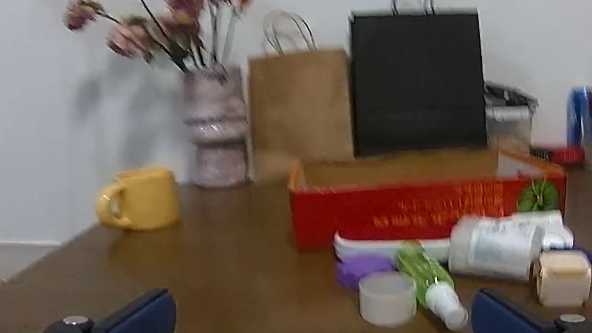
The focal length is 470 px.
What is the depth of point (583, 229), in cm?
50.9
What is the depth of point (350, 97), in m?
0.91
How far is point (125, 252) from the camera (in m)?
0.55
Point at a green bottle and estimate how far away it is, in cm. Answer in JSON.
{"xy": [432, 282], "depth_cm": 35.8}
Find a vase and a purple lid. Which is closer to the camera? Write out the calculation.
Vase: at (215, 117), depth ≈ 87.9 cm
Purple lid: at (360, 262), depth ≈ 42.6 cm
Comparison: 42.6 < 87.9
Closer to the camera: purple lid
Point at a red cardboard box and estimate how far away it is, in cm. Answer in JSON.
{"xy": [408, 195], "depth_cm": 50.3}
